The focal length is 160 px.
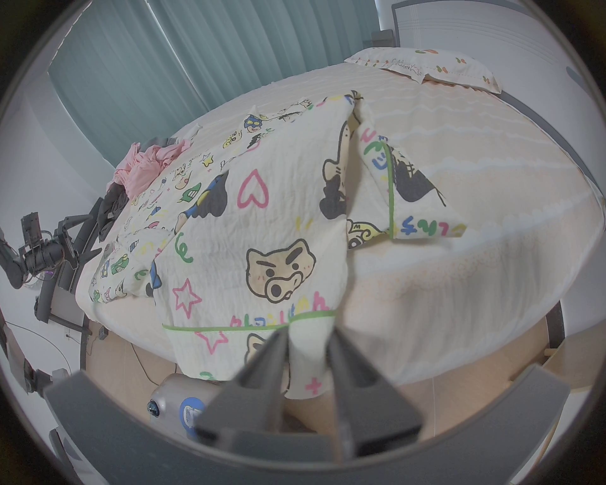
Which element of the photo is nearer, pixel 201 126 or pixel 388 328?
pixel 388 328

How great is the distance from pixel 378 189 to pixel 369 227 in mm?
21

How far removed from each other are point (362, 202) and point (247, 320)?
9.8cm

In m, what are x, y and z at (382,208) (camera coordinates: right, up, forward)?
(0.041, 0.018, 0.079)

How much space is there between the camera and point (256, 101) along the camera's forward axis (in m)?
0.49

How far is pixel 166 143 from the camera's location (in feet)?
1.51

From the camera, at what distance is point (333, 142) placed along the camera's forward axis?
7.2 cm

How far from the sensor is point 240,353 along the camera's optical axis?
91 mm

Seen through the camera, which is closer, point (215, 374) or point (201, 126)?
point (215, 374)

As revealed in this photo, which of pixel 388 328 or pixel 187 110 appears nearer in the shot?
pixel 388 328

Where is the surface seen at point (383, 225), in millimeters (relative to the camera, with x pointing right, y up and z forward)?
(42, 9, 80)

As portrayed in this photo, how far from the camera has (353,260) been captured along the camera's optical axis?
10.2cm

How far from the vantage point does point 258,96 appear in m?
0.57

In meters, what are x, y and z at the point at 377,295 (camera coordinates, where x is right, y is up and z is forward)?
(0.044, -0.031, 0.089)

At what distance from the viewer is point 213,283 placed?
0.323 ft

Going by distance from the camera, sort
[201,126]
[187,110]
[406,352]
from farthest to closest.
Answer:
1. [187,110]
2. [201,126]
3. [406,352]

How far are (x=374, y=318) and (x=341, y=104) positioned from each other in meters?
0.12

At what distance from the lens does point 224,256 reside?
9.6cm

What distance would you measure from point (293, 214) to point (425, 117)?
0.867ft

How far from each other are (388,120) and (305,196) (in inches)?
8.74

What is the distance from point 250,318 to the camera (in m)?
0.10

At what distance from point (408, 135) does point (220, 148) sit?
0.32m

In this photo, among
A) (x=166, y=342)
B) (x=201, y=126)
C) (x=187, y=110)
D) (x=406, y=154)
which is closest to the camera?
(x=166, y=342)
